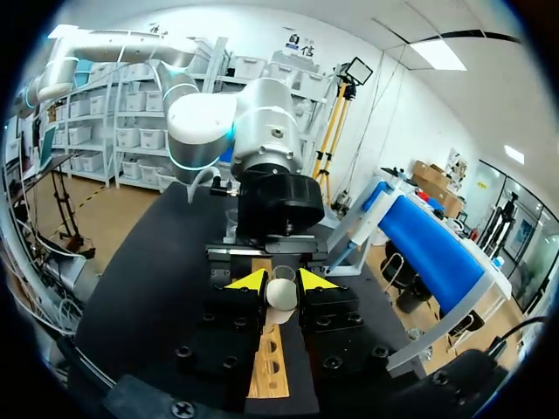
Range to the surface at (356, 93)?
around 2036 mm
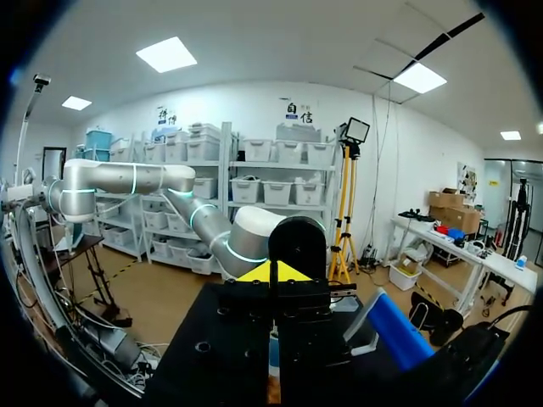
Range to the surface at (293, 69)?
around 1831 mm
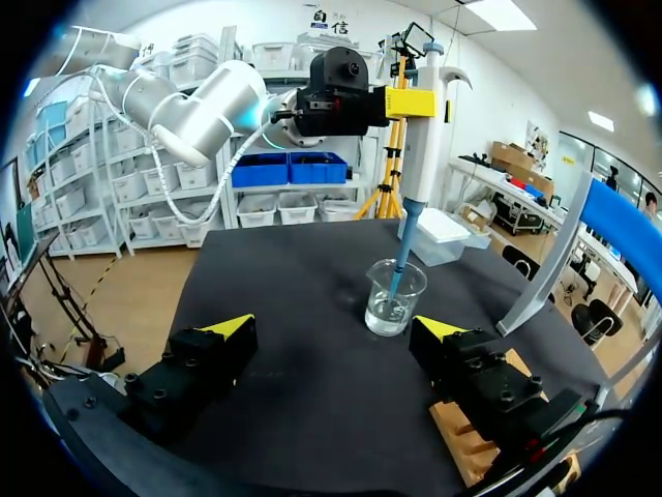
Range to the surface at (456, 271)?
around 381 mm
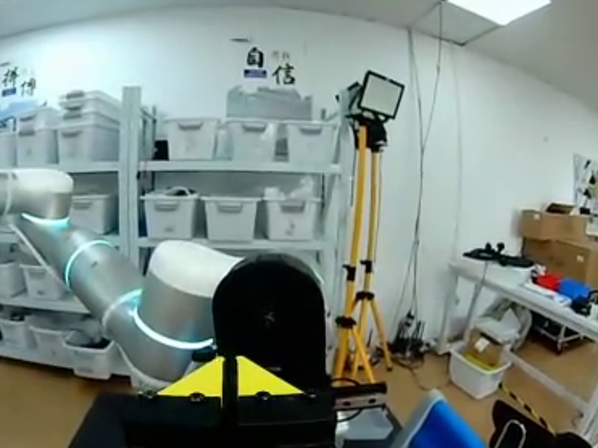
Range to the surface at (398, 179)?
around 2535 mm
